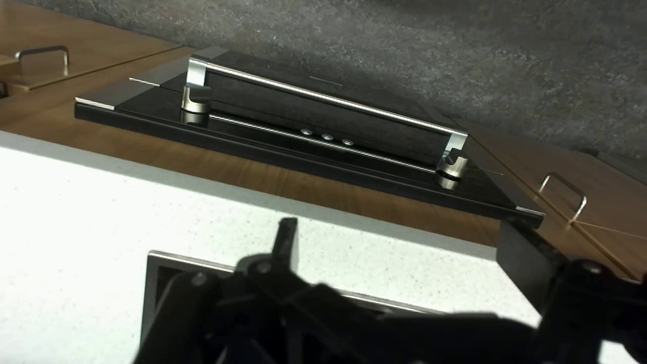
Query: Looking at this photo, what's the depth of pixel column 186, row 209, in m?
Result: About 0.327 meters
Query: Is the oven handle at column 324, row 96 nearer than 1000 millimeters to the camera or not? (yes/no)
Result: Yes
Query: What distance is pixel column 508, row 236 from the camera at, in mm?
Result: About 150 millimeters
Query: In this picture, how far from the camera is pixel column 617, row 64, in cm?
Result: About 114.8 centimeters
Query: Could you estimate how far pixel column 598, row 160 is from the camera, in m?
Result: About 1.122 meters
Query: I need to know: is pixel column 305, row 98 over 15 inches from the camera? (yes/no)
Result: Yes
